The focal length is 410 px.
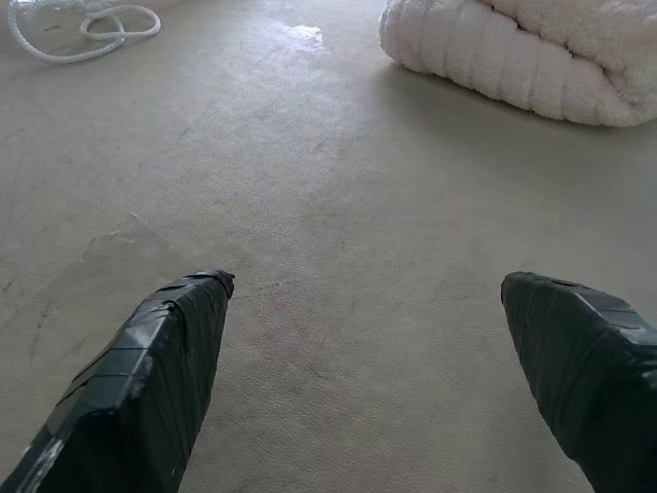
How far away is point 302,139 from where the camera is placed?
0.191m

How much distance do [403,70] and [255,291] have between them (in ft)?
0.576

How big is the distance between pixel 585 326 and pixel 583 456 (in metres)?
0.023

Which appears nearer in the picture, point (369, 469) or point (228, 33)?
point (369, 469)

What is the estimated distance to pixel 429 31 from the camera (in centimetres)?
20.9

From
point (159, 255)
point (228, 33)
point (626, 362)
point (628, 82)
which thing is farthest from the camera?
point (228, 33)

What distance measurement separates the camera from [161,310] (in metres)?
0.072

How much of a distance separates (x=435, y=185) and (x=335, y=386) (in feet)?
0.332

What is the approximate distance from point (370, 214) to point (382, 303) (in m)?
0.042

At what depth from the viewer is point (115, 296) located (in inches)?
5.07

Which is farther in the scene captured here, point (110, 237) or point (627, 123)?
point (627, 123)

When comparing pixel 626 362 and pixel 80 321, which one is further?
pixel 80 321

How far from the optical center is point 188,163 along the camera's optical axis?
17.4 centimetres

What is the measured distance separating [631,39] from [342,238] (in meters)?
0.161

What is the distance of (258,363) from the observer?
0.117m

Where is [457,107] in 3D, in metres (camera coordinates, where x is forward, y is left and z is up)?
(0.218, -0.072, 0.077)

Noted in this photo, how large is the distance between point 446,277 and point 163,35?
0.228 metres

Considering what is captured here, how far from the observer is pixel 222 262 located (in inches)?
5.57

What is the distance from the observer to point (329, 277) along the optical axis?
0.458ft

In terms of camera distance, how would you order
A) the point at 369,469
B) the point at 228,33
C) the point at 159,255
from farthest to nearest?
the point at 228,33
the point at 159,255
the point at 369,469

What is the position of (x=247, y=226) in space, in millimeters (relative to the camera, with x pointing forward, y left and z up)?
(153, 29, 8)

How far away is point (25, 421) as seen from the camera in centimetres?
10.2

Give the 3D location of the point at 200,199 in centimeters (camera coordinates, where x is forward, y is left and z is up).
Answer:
(16.0, 4.9, 1.9)
